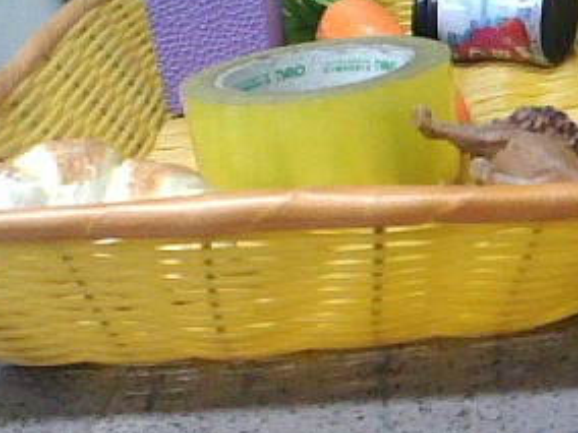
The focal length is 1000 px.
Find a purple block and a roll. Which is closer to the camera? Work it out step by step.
Purple block: pixel (214, 15), depth ≈ 49.9 cm
Roll: pixel (314, 114), depth ≈ 36.5 cm
Depths: 36.5 < 49.9
Closer to the camera: roll
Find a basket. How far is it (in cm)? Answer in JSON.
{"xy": [237, 273], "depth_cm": 27.6}
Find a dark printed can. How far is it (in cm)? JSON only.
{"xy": [491, 13], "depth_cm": 52.0}
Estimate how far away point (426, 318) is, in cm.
29.4
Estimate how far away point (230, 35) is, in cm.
50.5
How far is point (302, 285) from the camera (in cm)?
28.0
